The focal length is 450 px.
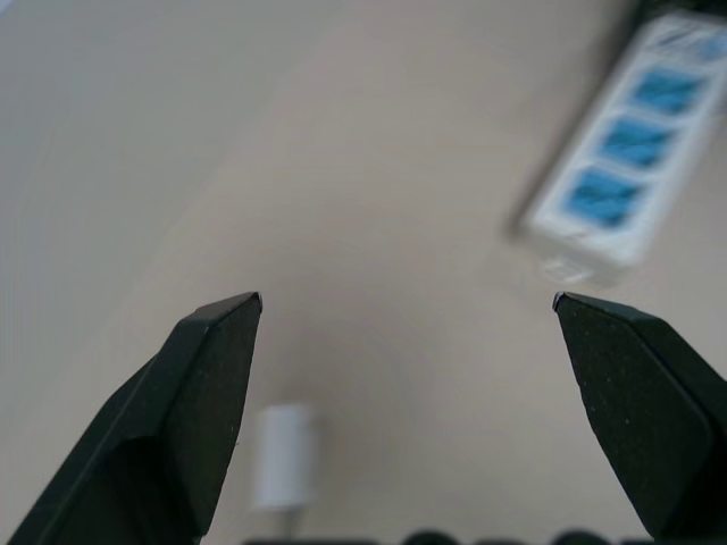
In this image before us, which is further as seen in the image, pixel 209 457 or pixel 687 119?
pixel 687 119

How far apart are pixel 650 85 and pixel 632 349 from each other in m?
0.258

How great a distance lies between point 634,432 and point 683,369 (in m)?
0.015

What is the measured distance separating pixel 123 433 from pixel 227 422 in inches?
0.93

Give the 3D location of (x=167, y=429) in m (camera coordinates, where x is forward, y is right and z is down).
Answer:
(0.060, -0.026, 0.021)

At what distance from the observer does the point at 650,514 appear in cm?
7.1

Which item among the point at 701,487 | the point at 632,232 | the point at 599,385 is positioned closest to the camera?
the point at 701,487

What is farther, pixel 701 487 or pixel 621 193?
pixel 621 193

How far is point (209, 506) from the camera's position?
73 mm

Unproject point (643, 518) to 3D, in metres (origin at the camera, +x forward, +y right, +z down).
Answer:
(0.073, 0.046, 0.040)

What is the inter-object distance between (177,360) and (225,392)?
14 millimetres

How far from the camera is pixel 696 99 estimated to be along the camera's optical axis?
0.825 ft

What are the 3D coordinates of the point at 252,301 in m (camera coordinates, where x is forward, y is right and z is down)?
(0.100, -0.024, 0.006)

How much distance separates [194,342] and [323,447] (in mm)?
181

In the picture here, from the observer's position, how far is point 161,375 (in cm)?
6.6

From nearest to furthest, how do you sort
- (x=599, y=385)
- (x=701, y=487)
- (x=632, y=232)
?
(x=701, y=487), (x=599, y=385), (x=632, y=232)

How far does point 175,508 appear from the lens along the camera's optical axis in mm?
66

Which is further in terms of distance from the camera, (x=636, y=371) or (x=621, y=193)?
(x=621, y=193)

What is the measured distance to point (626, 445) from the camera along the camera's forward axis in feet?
0.254

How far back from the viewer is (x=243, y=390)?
9.2 cm

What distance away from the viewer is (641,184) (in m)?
0.237

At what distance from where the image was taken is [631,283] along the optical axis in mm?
248

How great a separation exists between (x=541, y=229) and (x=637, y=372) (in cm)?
19.0
